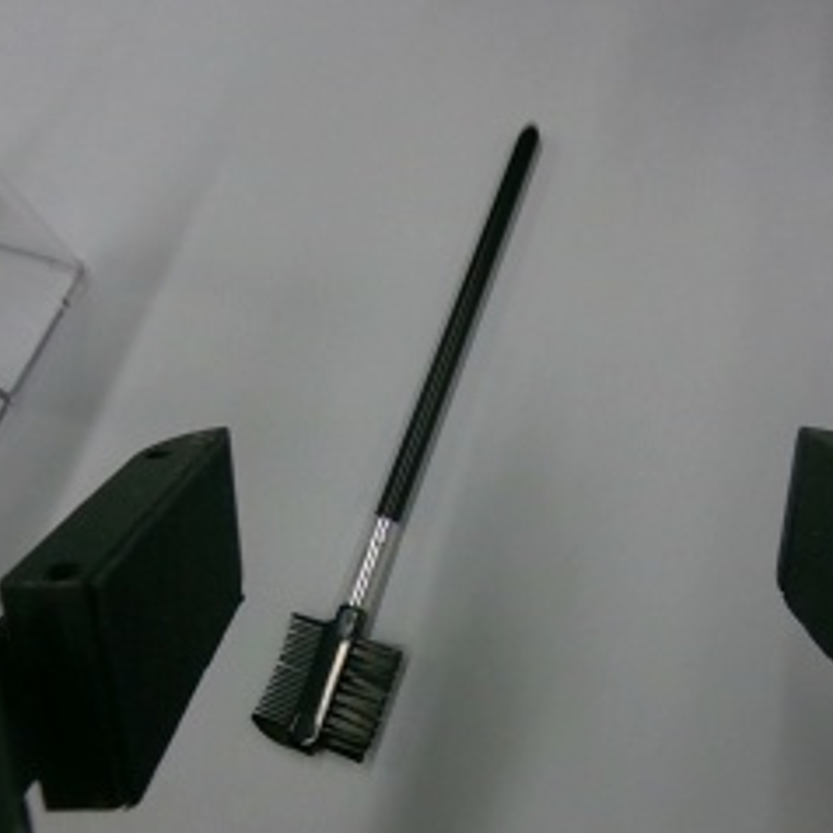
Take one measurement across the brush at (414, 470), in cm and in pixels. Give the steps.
True span ≈ 13.9 cm
Opposite edges: (305, 750), (517, 209)
Span in pixels = sqrt((517 - 305)^2 + (750 - 209)^2) = 581 px
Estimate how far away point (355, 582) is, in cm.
16.5
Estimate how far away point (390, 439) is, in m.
0.18
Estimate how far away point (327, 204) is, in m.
0.21
